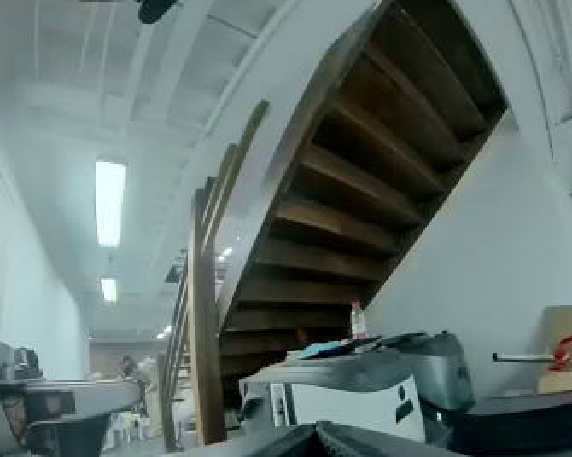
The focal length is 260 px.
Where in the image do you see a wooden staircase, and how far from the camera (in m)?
(366, 154), 1.376 m

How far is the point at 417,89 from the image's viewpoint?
1321mm

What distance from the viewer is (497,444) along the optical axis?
0.289m

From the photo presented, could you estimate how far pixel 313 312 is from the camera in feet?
6.398

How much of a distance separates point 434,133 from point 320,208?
2.756 feet

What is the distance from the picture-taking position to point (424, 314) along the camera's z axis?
163.1 centimetres

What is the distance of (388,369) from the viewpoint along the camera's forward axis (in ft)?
2.392

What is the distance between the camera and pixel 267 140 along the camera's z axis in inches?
59.13

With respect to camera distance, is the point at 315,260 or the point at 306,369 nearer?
the point at 306,369

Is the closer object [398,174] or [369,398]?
[369,398]

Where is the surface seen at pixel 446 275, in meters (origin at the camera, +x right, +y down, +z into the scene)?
(1.120, 0.284, 1.584)

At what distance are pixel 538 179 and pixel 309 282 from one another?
5.722ft

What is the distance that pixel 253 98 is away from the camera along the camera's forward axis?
4.414 ft

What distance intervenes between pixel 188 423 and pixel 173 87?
2100mm

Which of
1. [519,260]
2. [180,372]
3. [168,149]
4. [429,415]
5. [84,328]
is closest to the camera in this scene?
[429,415]

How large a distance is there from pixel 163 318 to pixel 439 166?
422.2cm

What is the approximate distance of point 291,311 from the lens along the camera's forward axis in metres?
1.842

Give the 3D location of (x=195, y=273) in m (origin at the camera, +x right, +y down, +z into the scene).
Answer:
(-0.593, 0.276, 1.644)
